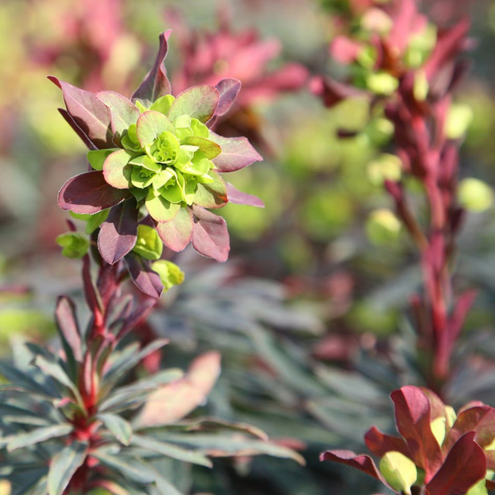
**what depth is the purple leaf underside at (155, 76) at
Use centimeters.**
approximately 25.3cm

**what depth is the spot at pixel (141, 171) at
Use centimeters.**
approximately 24.1cm

**what depth is the green flower cluster at (161, 160) at
Use centimeters.**
approximately 23.9cm

